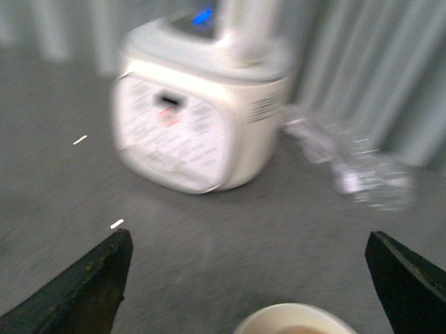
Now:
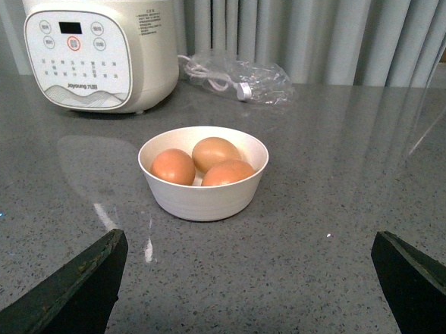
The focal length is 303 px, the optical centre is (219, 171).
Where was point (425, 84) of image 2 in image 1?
out of view
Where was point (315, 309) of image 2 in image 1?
out of view
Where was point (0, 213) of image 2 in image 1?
out of view
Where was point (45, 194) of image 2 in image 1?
out of view
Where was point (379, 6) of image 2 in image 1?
out of view
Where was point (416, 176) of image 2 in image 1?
out of view
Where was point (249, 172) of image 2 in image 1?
out of view
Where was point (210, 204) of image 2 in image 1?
out of view
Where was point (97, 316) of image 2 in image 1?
on the gripper
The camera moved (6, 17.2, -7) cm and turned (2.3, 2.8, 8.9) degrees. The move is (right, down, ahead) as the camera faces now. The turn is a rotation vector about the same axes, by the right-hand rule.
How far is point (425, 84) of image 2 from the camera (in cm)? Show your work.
In image 1: out of view, so can't triangulate
Depth by eye: about 66.4 cm
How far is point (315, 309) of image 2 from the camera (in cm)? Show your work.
In image 1: out of view, so can't triangulate
Depth by eye: about 19.3 cm
